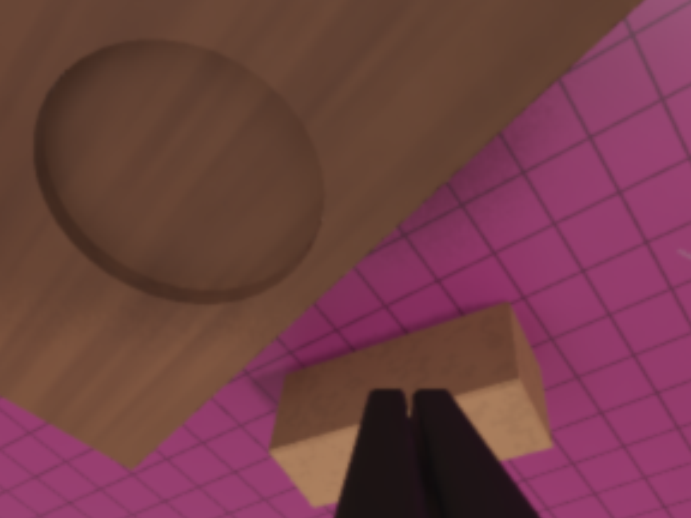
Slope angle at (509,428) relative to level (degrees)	0
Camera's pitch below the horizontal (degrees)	56
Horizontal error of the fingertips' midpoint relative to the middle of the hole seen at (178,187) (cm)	3.9
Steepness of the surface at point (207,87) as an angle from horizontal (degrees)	0
